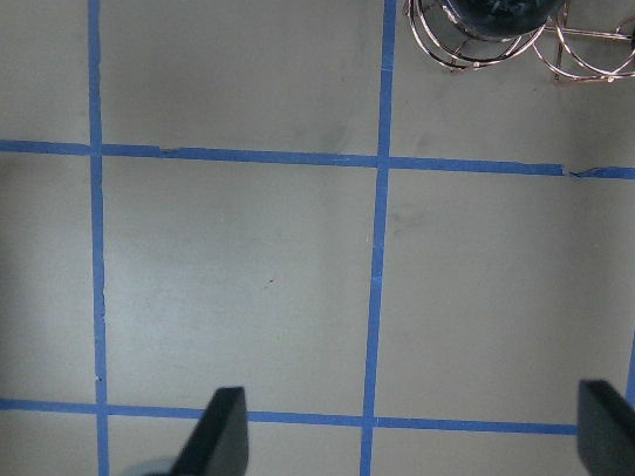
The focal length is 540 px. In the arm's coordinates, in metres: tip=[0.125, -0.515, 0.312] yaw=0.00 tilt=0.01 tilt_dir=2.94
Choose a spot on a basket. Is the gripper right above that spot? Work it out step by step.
Basket: pixel (601, 25)
Going straight down, the gripper lands at: (386, 229)
Gap right in the image ≈ 0.178 m
Gap up in the image ≈ 0.169 m
Image right, in the arm's axes = (cos(yaw), sin(yaw)) = (cos(0.00), sin(0.00)) = (1.000, 0.000)
Image up, in the arm's axes = (-sin(yaw), cos(yaw)) = (0.000, 1.000)
Move = gap right × image right + gap up × image up = 0.178 × (1.000, 0.000) + 0.169 × (0.000, 1.000) = (0.178, 0.169) m
Target = tip + move = (0.125, -0.515) + (0.178, 0.169) = (0.303, -0.346) m
Length of the move = √(0.178² + 0.169²) = 0.245 m
Lined up (within 0.02 m)? 0.245 ≥ 0.02, so no
